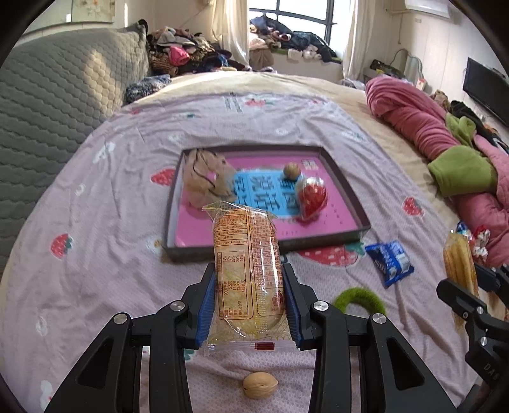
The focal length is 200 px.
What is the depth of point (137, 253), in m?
0.25
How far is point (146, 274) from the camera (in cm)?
22.8
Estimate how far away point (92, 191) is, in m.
0.32
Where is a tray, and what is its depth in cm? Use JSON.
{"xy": [345, 191], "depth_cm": 33.2}
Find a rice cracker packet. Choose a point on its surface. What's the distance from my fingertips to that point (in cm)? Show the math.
Where the fingertips would meet: pixel (250, 269), depth: about 13.1 cm
Rice cracker packet: pixel (248, 273), depth: about 10.5 cm
Forward = object depth - fingertip depth = 10.5 - 13.1 = -2.6 cm
Right of the fingertips: about -0.1 cm
Down from the fingertips: about -0.4 cm
Total distance = sqrt(forward^2 + right^2 + down^2) = sqrt((-2.6)^2 + (-0.1)^2 + (-0.4)^2) = 2.6 cm
